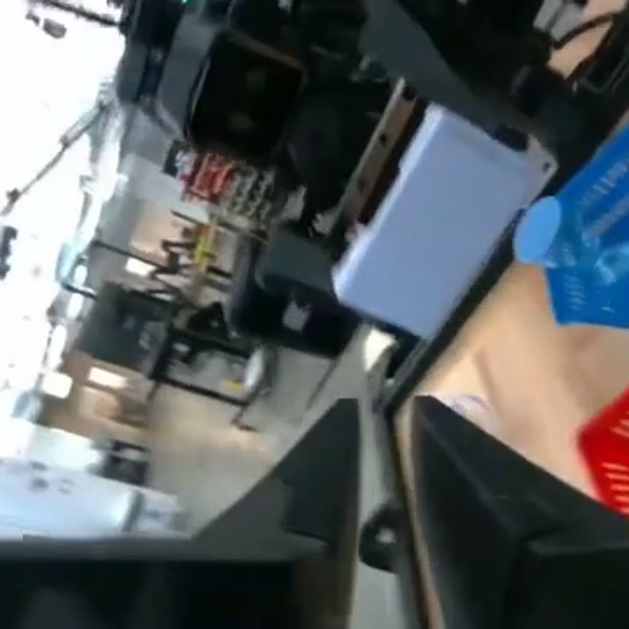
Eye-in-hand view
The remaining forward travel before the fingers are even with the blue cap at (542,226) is 255 mm.
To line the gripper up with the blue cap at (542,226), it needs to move 118 mm to the right.
